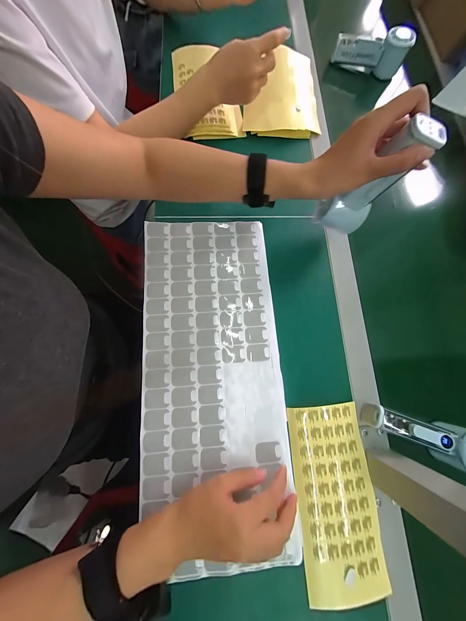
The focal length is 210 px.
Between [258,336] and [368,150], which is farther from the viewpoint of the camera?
[258,336]

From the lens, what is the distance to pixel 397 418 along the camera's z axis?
28.3 cm

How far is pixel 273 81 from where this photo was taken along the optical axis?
0.45 m

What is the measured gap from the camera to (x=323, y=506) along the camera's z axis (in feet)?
0.90

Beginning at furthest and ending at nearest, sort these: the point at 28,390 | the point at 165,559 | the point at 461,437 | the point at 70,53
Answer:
the point at 70,53 → the point at 461,437 → the point at 165,559 → the point at 28,390

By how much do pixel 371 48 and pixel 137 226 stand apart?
2.161ft

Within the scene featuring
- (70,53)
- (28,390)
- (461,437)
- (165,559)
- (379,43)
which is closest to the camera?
(28,390)

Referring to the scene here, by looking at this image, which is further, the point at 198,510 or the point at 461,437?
the point at 461,437

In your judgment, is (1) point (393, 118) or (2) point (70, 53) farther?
(2) point (70, 53)

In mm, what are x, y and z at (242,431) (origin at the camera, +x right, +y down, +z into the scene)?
(13, 167, 295)

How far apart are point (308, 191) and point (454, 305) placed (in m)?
1.04

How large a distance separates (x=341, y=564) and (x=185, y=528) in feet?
0.66

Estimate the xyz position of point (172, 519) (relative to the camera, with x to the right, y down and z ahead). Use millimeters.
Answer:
(-65, 224, 230)

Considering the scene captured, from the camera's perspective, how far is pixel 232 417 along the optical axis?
0.980ft

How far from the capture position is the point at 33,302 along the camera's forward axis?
7.94 inches

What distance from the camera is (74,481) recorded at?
2.905ft

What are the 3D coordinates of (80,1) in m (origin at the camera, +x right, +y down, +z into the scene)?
(-0.239, -0.484, 0.336)

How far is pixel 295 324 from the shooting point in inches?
15.12

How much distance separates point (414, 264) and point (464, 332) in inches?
13.06

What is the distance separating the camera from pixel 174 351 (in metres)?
0.32

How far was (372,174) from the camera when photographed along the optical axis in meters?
0.24

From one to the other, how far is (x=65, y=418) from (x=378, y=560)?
0.41 meters

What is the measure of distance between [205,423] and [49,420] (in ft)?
0.57
